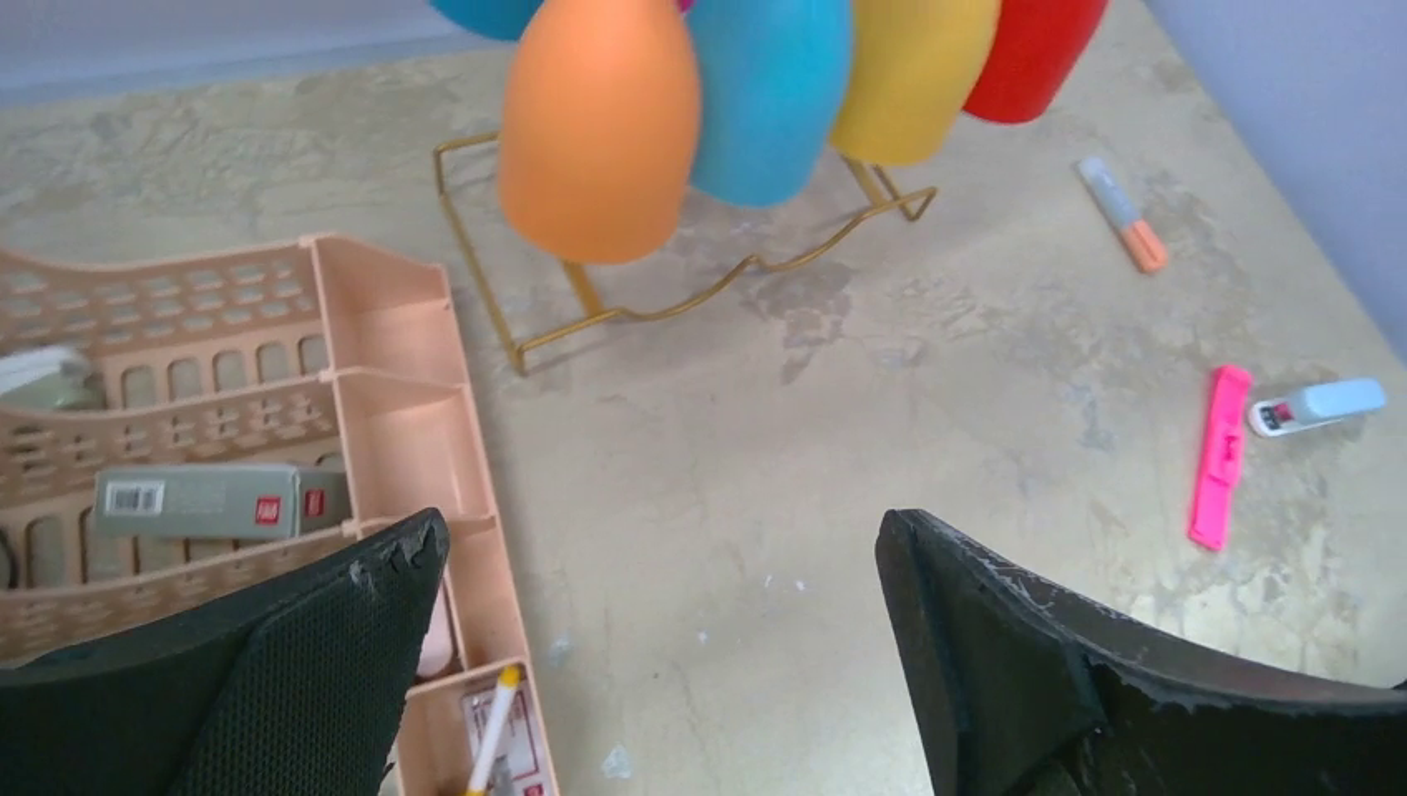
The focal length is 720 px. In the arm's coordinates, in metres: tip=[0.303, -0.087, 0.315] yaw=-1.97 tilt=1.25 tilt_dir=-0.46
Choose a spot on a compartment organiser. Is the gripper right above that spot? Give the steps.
Compartment organiser: pixel (276, 355)
Going straight down, the gripper lands at: (599, 649)
Gap right in the picture ≈ -0.209 m
Gap up in the picture ≈ 0.167 m
Picture right, in the arm's axes = (cos(yaw), sin(yaw)) = (cos(-1.97), sin(-1.97)) = (-0.389, -0.921)
Picture up, in the arm's axes = (-sin(yaw), cos(yaw)) = (0.921, -0.389)
Move = gap right * picture right + gap up * picture up = -0.209 * (-0.389, -0.921) + 0.167 * (0.921, -0.389) = (0.235, 0.128) m
New position = tip + move = (0.303, -0.087) + (0.235, 0.128) = (0.538, 0.041) m
Length of the move = sqrt(0.235^2 + 0.128^2) = 0.268 m
Lined up (within 0.02 m)? 0.268 >= 0.02, so no
